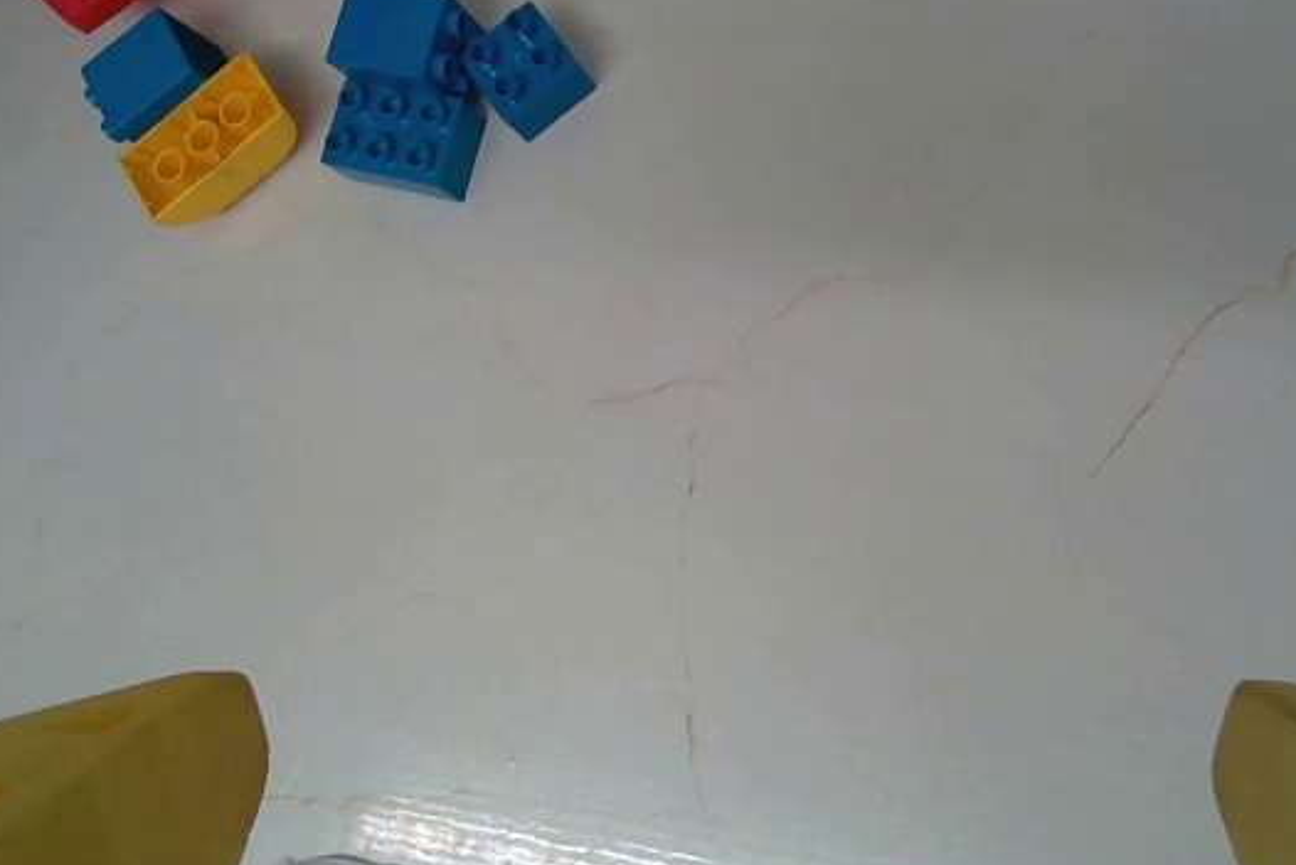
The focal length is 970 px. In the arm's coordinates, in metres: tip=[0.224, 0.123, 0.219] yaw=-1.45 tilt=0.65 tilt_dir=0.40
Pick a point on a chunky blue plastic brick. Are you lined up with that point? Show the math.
Chunky blue plastic brick: at (526, 70)
Where the gripper would land if it went straight down: (875, 597)
Offset right in the picture ≈ -0.111 m
Offset up in the picture ≈ 0.171 m
Picture right, in the arm's axes = (cos(yaw), sin(yaw)) = (cos(-1.45), sin(-1.45)) = (0.121, -0.993)
Picture up, in the arm's axes = (-sin(yaw), cos(yaw)) = (0.993, 0.121)
Move = offset right × picture right + offset up × picture up = -0.111 × (0.121, -0.993) + 0.171 × (0.993, 0.121) = (0.156, 0.131) m
Goal = tip + move = (0.224, 0.123) + (0.156, 0.131) = (0.380, 0.254) m
Distance to move = √(0.156² + 0.131²) = 0.204 m
Lined up (within 0.02 m)? 0.204 ≥ 0.02, so no
